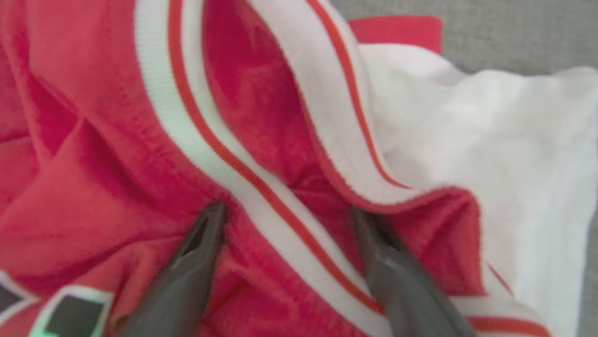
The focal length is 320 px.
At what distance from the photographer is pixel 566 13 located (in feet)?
0.468

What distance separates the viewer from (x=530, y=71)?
0.443ft

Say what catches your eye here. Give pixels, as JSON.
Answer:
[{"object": "garment", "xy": [74, 132]}]

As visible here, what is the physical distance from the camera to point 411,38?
134mm

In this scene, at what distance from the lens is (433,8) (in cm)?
14.2

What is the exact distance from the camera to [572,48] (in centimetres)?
13.8

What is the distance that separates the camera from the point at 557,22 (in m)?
0.141
